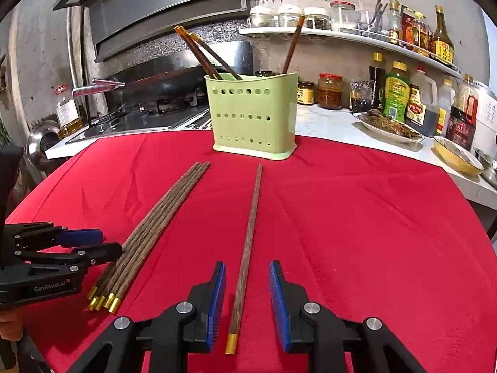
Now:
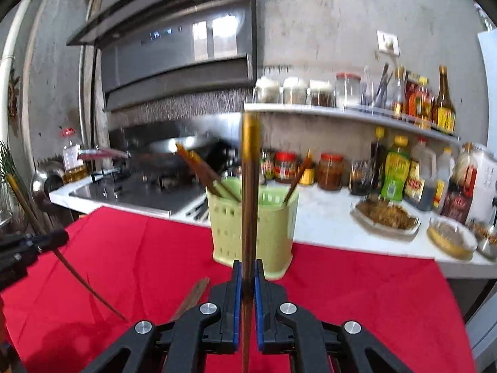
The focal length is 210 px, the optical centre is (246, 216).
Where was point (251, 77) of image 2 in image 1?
[245, 8]
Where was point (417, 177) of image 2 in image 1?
[418, 102]
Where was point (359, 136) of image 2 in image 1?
[357, 61]
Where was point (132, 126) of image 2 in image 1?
[126, 69]
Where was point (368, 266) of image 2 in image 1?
[376, 158]
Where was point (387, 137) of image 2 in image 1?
[385, 63]
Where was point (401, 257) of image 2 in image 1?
[409, 158]
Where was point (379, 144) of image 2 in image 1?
[378, 67]
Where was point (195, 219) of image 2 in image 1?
[194, 127]
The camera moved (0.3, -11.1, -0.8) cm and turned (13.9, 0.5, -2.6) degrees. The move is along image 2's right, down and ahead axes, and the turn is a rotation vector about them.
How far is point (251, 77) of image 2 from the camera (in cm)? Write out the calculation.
Match in image 1: (245, 8)
Lens distortion: too large to triangulate
Depth by eye ≈ 65.0 cm
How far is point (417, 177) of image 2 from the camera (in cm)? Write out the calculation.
Match in image 1: (418, 102)
Lens distortion: too large to triangulate
Depth by eye ≈ 55.3 cm
